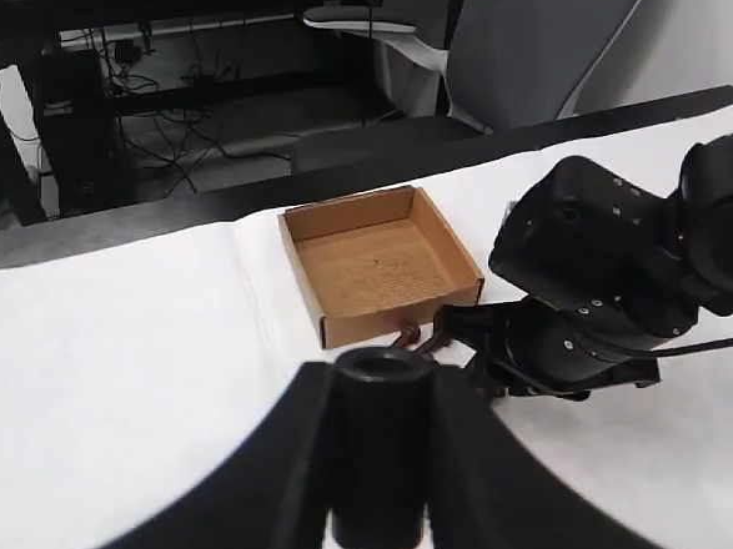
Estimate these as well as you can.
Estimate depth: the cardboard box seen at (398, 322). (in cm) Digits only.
53.7

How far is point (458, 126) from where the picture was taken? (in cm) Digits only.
140.9

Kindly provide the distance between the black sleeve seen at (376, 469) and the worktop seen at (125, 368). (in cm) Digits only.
45.9

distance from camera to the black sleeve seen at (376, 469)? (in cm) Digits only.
10.7

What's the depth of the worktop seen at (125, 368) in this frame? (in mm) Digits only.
518

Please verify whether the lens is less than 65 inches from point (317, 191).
yes

